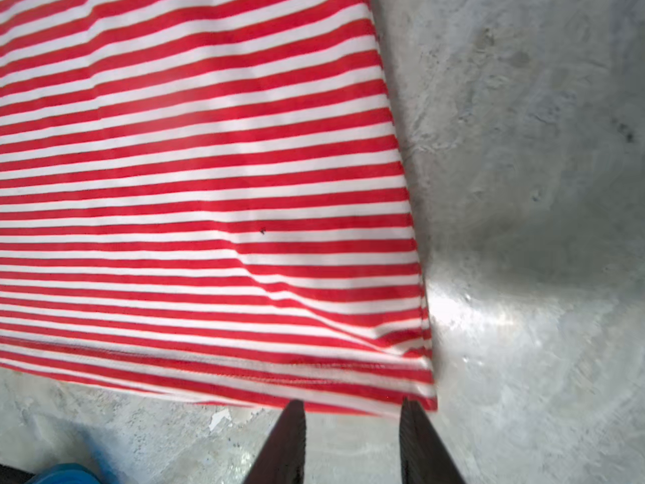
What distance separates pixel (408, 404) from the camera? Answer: approximately 8.0 cm
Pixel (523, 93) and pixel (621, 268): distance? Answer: approximately 6.7 cm
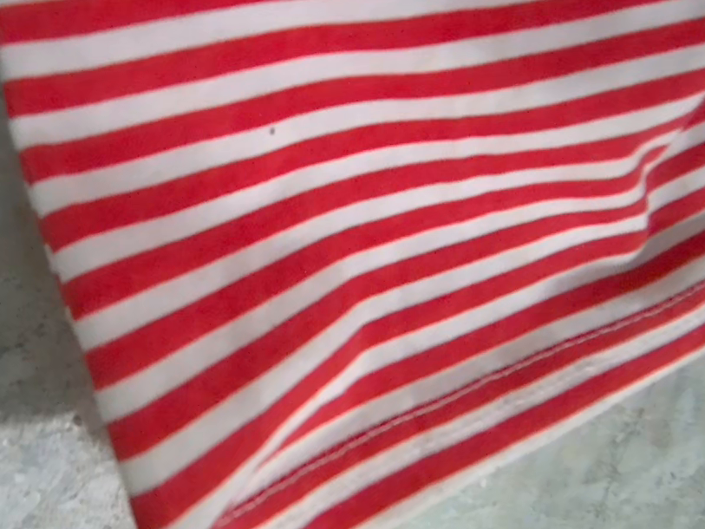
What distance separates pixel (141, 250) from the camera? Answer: approximately 9.3 cm
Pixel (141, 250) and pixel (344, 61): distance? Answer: approximately 4.7 cm
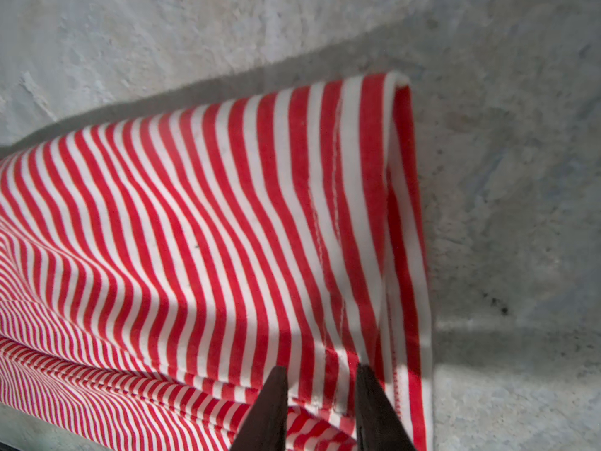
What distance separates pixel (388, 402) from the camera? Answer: approximately 6.7 cm
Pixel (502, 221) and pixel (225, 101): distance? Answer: approximately 8.5 cm
